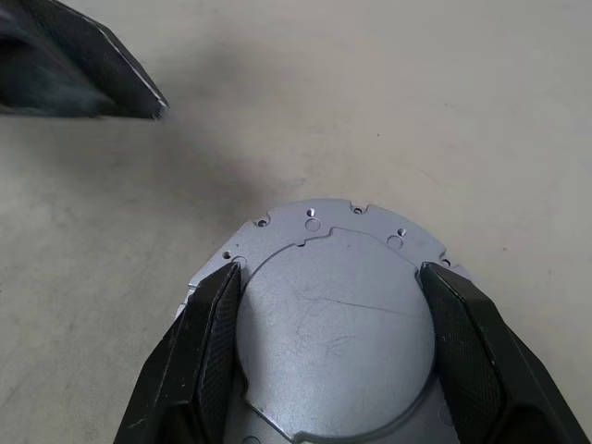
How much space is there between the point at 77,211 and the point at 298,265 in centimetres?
10.6

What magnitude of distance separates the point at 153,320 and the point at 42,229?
0.065 meters

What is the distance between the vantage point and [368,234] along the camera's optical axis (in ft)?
0.352

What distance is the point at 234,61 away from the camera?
0.697 ft

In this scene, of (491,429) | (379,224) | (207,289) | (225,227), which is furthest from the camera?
(225,227)

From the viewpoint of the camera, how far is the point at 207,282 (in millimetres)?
90

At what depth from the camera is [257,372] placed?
8.5 cm

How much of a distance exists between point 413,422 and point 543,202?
125 millimetres

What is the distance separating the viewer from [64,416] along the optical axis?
0.355 feet

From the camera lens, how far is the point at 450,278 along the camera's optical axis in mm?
90

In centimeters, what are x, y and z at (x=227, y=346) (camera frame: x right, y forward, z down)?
(-1.5, 8.3, 2.8)

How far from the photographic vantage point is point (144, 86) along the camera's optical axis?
97 mm

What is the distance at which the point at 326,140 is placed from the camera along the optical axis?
0.584 feet

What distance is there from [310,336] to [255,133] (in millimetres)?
117

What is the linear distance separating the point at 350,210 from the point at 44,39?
3.51 inches

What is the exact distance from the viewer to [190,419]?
0.063 m

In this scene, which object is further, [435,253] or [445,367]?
[435,253]

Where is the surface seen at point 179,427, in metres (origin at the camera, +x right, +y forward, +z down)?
(-0.019, 0.062, 0.035)

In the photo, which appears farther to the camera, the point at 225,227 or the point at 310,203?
the point at 225,227

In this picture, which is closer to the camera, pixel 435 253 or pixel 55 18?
pixel 55 18

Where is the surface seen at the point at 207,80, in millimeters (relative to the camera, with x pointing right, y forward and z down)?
(-46, 201, -78)

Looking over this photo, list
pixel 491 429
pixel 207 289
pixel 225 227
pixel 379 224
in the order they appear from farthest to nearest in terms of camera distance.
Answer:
pixel 225 227, pixel 379 224, pixel 207 289, pixel 491 429

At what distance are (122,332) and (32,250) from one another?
0.054m
